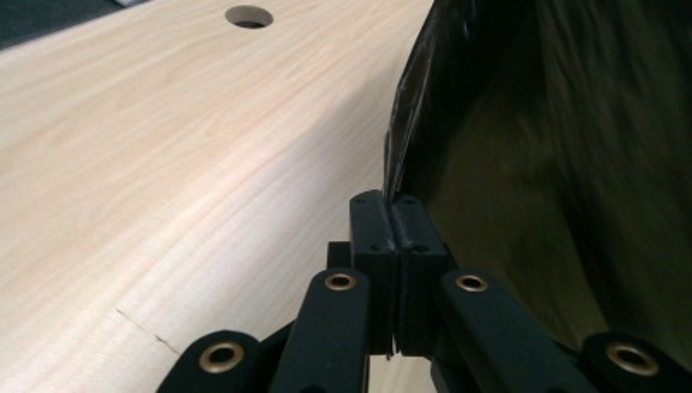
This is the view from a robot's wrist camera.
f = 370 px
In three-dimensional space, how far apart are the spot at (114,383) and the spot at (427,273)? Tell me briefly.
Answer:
About 17.1 cm apart.
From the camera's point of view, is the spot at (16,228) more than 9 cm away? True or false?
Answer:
true
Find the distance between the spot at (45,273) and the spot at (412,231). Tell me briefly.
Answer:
Looks like 21.0 cm.
